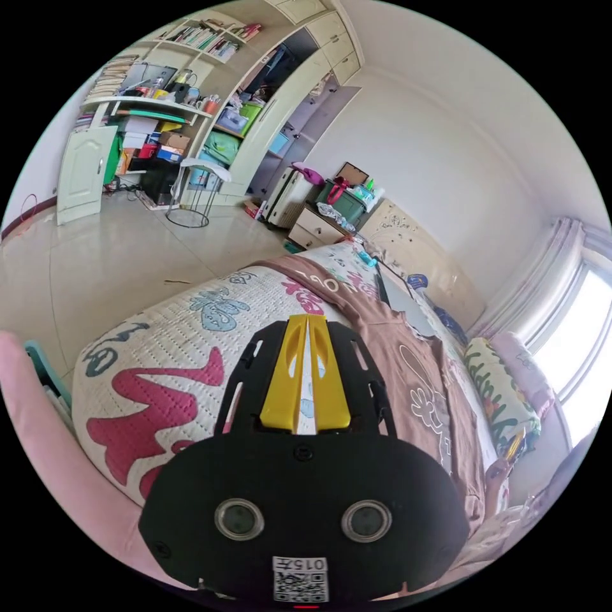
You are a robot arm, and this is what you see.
distance from camera to the spot at pixel column 389, row 255? I need it in centimetres. Roughly is fine. Tell me briefly.
197 centimetres, roughly.
Who's farther from the camera here, the spot at pixel column 189, row 398 or the spot at pixel column 442, row 276? Tell me briefly.
The spot at pixel column 442, row 276 is further.
Compare the depth of the spot at pixel column 396, row 389 and the spot at pixel column 229, row 262; which is closer to the camera? Tell me briefly.
It's the spot at pixel column 396, row 389.
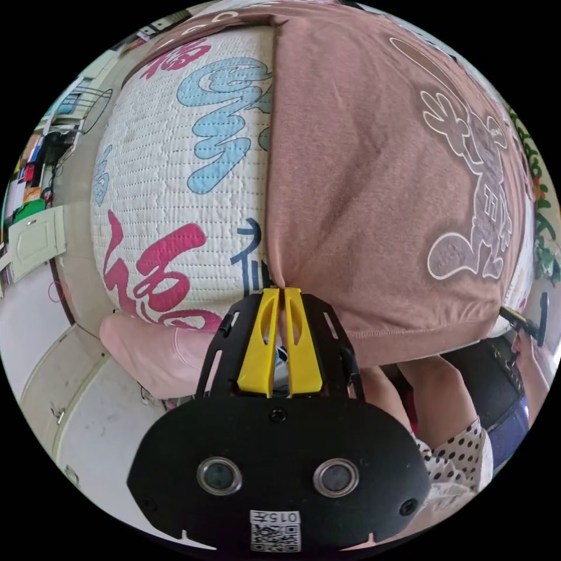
distance from camera to the spot at pixel column 374, row 155? I need it in centimetres. Roughly is fine. Tell me briefly.
11 centimetres, roughly.
Who's farther from the camera here, the spot at pixel column 218, row 226 or the spot at pixel column 331, row 363? Tell me briefly.
The spot at pixel column 218, row 226 is further.
Compare the depth of the spot at pixel column 319, row 371 and the spot at pixel column 183, row 161; which is closer to the camera? Tell me briefly.
It's the spot at pixel column 319, row 371.
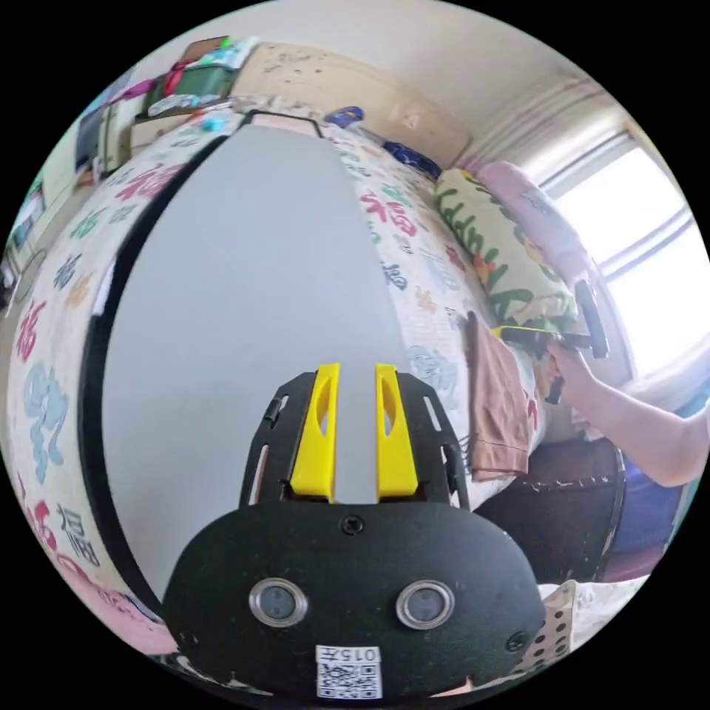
distance from camera to the spot at pixel column 358, row 258? I need it in centimetres. Roughly is fine. Tell me briefly.
42 centimetres, roughly.
Who's farther from the camera here, the spot at pixel column 541, row 381 or the spot at pixel column 363, row 300? Tell me briefly.
The spot at pixel column 541, row 381 is further.
Compare the depth of the spot at pixel column 501, row 413 and the spot at pixel column 392, row 312; which is closer to the camera? Tell me briefly.
It's the spot at pixel column 392, row 312.
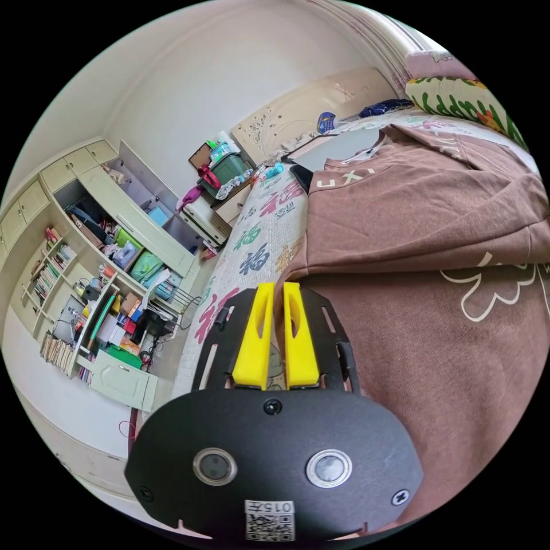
distance from camera to the spot at pixel column 165, row 293? I need it in centimetres. Roughly is fine. Tell me briefly.
183 centimetres, roughly.
Who's farther from the camera here, the spot at pixel column 292, row 226 or the spot at pixel column 167, row 283? Tell me briefly.
The spot at pixel column 167, row 283 is further.
Compare the depth of the spot at pixel column 207, row 293 and the spot at pixel column 157, row 352; which is closer to the camera? Tell me briefly.
It's the spot at pixel column 207, row 293.
